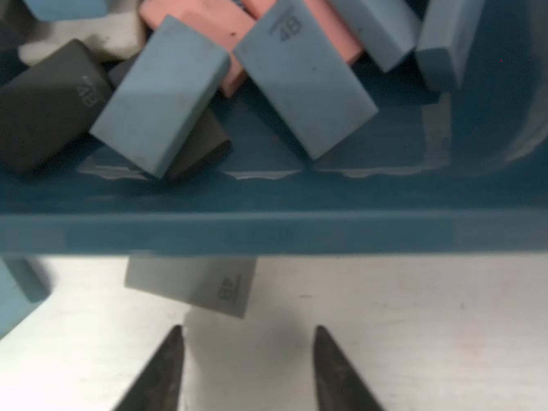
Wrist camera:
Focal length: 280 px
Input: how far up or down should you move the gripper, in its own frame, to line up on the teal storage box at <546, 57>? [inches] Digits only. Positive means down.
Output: -3.2
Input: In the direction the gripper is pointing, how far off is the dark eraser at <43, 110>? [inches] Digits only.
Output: 1.2
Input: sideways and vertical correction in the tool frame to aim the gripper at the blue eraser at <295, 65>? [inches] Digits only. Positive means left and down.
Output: [-0.6, -3.2]
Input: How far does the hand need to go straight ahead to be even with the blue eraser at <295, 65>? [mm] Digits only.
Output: 28
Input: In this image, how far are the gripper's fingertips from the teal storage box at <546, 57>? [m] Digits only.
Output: 0.141
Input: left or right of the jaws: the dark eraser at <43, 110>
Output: left
